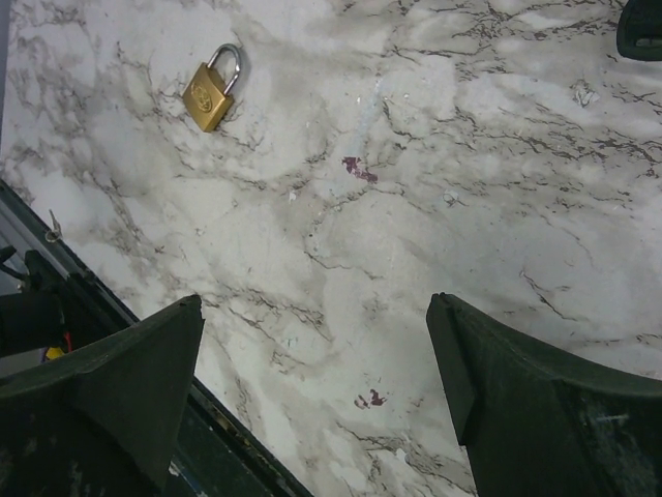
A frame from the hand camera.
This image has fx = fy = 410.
- Which object has the greater depth, the spot at 124,311 or the spot at 291,170? Tell me briefly.
- The spot at 124,311, it's more distant.
- Estimate the distance that separates the spot at 78,321 and the spot at 64,202. I need it in inches. Tell me briefly.
- Best guess: 5 inches.
- From the camera's point of view, how much farther is the spot at 64,202 than the spot at 467,81? I need it in inches. Tell me briefly.
- Close to 10 inches.
- Estimate how far from the lens the spot at 78,321 is. I need it in inches. Tell me briefly.
- It's roughly 17 inches from the lens.
- From where this photo was taken, how far away is the spot at 308,123? I need it in inches. Tell me briefly.
- Depth: 10 inches.
- Say whether the spot at 20,400 is located less than 2 inches from the camera that shot this.
- No.
- Roughly how far is the spot at 308,123 from the spot at 124,311 in the actual scene? I need it in inches. Tell me briefly.
- Just about 11 inches.
